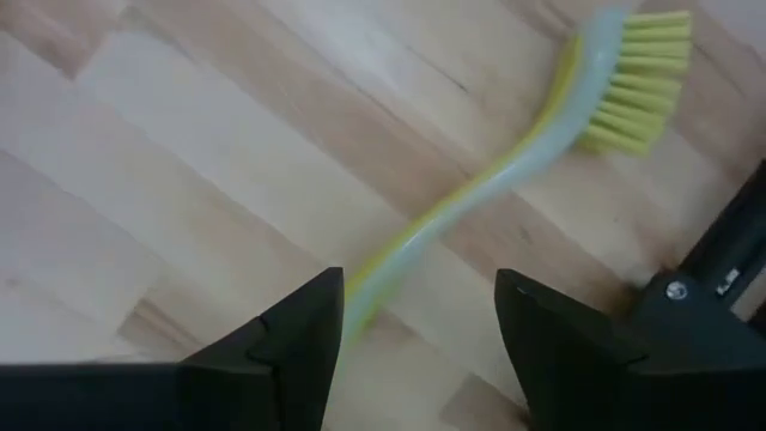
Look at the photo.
Question: In the wrist camera image, what side-to-side and up-down translation aligns the tool tip with the slim yellow-green long-handled brush at (503, 168)?
Answer: 46mm to the right and 13mm up, then it's aligned.

Question: Tell me the gap between the fingertips and the black metal frame rail at (718, 275).
Answer: About 184mm straight-line.

